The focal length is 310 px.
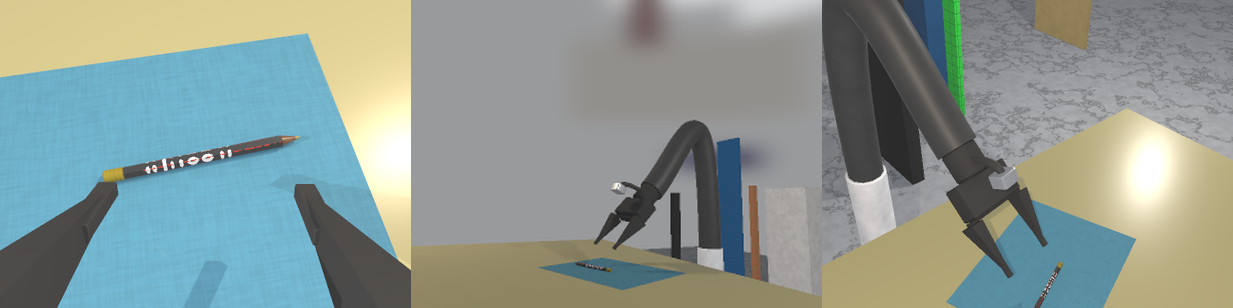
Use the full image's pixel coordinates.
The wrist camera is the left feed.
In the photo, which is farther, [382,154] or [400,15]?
[400,15]

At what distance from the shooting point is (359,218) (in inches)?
7.97

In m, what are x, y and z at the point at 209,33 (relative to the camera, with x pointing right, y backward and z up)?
(0.003, -0.271, 0.105)

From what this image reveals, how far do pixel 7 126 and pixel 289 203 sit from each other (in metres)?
0.216

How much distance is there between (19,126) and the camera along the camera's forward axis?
9.38 inches

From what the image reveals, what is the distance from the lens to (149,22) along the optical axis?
0.279 metres

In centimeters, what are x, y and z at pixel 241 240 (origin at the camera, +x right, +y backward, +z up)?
(2.3, -19.9, -5.5)

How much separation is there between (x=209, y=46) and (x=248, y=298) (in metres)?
0.196

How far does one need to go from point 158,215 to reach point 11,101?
0.503 ft

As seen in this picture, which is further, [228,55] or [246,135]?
[228,55]

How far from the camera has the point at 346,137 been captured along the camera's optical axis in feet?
0.742

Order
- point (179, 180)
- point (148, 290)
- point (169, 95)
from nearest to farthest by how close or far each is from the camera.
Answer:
point (148, 290) < point (179, 180) < point (169, 95)

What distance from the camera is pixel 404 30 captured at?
0.267 metres

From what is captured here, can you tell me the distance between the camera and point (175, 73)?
0.255 metres

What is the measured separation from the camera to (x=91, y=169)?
22.2 centimetres

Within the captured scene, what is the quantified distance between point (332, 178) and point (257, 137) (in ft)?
0.192

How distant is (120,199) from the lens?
0.212 meters
